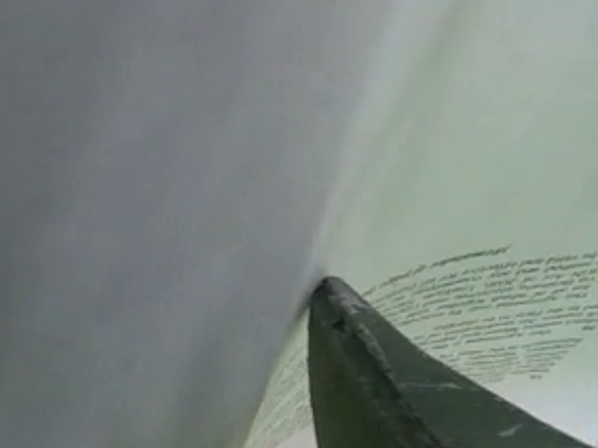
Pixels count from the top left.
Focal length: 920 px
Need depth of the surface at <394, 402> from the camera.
The camera is 94 mm from the surface at <394, 402>.

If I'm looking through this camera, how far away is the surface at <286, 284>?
Maybe 133 mm.

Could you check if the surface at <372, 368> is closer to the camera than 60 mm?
no

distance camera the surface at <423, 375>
Depth: 104 mm.

